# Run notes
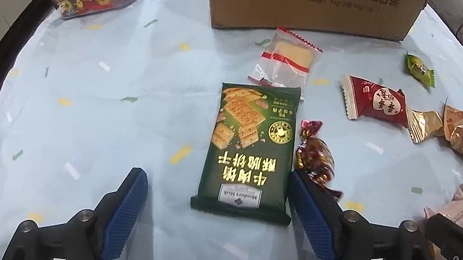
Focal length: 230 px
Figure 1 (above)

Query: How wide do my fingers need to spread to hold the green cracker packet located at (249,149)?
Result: ~4.5 centimetres
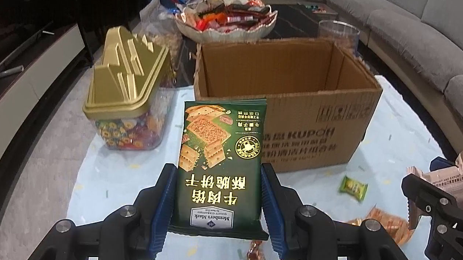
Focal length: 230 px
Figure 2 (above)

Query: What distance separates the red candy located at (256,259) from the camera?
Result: ~21.9 centimetres
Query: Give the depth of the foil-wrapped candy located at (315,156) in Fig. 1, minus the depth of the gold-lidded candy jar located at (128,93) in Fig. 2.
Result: -21.0 centimetres
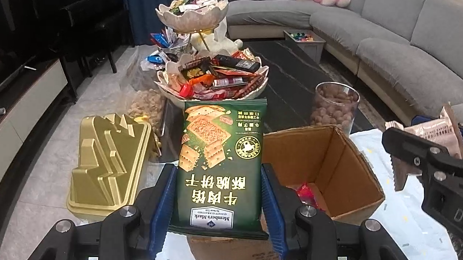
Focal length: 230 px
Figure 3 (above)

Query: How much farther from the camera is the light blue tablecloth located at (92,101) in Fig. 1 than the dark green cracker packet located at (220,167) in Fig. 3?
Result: 3.9 centimetres
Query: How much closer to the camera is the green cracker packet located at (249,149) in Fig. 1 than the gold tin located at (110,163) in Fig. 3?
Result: 18.5 centimetres
